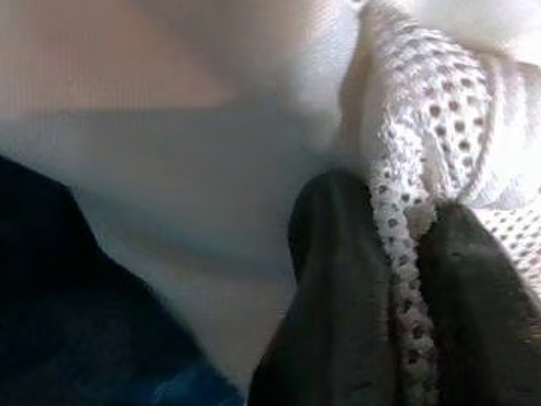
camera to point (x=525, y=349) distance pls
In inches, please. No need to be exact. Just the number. 2
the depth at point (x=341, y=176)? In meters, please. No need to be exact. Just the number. 0.08
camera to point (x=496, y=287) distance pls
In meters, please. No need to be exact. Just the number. 0.07
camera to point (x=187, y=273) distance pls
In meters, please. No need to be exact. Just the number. 0.11
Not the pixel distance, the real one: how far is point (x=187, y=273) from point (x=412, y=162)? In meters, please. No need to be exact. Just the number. 0.05
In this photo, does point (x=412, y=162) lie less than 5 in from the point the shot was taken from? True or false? true
